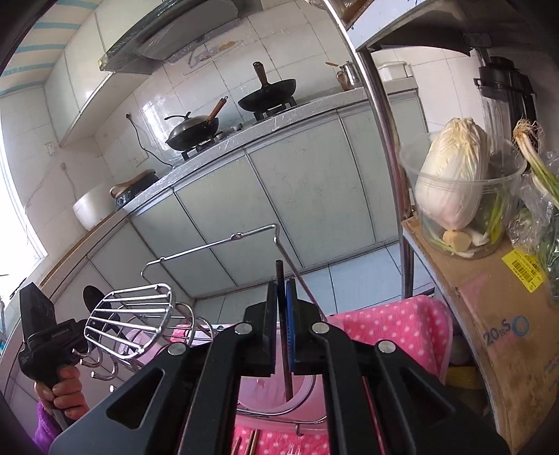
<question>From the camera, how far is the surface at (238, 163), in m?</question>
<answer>0.853 m.</answer>
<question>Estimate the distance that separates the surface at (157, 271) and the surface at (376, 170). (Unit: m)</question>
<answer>1.287 m.</answer>
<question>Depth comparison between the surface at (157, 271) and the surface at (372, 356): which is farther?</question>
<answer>The surface at (157, 271).</answer>
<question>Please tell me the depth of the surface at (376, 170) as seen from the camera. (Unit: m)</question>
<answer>0.833 m.</answer>
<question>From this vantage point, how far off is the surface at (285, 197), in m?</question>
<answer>0.926 m.</answer>
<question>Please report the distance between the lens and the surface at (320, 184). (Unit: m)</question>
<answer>0.888 m.</answer>
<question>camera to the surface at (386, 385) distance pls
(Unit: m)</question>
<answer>0.050 m.</answer>
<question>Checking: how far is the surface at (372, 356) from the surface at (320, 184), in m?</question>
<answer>0.866 m.</answer>
